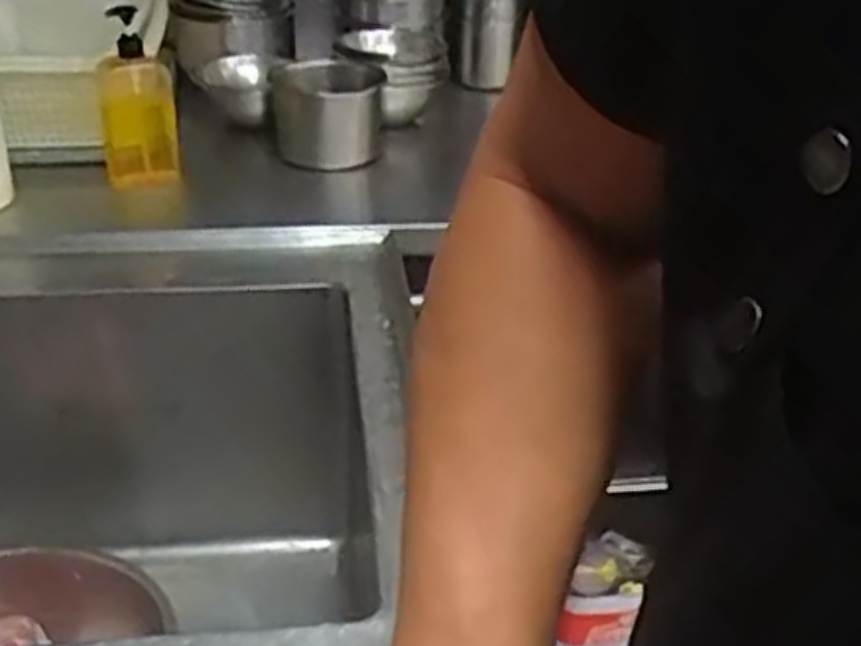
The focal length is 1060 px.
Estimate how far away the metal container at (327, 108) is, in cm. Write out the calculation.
Opposite edges: (270, 114), (381, 114)
Physical size ≈ 14.9 cm
Size in pixels = 381 - 270 = 111 px
Depth = focal length · physical size / size in pixels = 1060 · 14.9 / 111 = 142.3 cm
